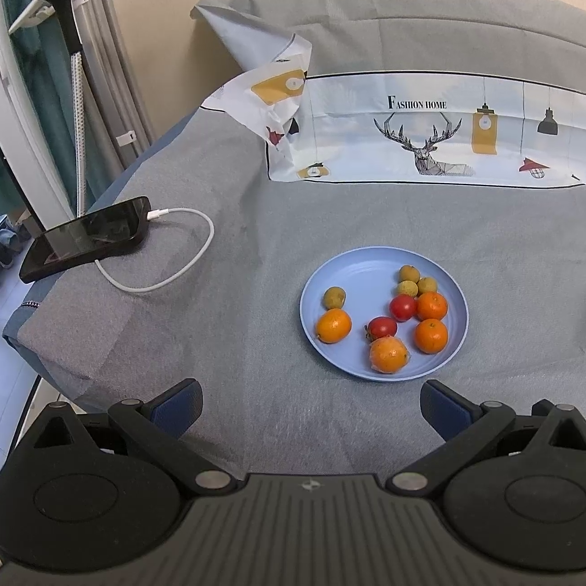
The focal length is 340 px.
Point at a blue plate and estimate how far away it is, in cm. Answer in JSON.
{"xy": [367, 273], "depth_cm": 42.5}
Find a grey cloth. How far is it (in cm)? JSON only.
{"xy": [569, 279], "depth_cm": 39.1}
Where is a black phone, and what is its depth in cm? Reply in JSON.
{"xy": [111, 231], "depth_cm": 27.3}
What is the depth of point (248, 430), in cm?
31.5
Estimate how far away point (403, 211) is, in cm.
52.0
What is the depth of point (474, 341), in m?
0.355
